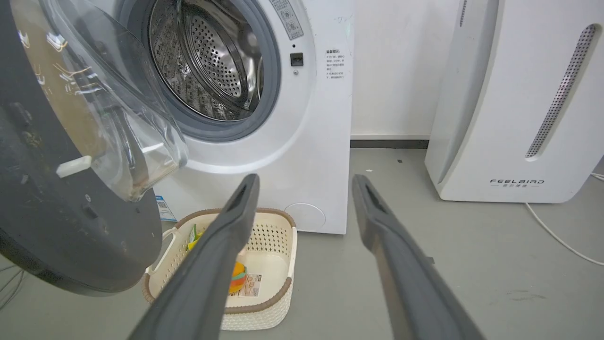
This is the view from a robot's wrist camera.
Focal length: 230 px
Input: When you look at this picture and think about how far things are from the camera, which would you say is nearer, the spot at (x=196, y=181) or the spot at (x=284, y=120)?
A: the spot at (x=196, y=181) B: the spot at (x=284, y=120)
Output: B
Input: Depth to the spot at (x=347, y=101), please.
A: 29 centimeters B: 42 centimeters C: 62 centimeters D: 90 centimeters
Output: B
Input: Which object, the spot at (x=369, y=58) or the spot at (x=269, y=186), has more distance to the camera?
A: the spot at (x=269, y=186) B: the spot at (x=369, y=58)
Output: B
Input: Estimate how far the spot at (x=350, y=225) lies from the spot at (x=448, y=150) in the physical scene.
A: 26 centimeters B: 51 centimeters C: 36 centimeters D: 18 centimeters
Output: C
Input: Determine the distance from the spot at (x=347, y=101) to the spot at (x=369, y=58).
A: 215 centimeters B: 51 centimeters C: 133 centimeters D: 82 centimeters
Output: B
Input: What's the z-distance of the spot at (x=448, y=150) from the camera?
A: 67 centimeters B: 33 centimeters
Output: A
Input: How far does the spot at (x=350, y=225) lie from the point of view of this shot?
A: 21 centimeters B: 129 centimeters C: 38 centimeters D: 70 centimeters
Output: D
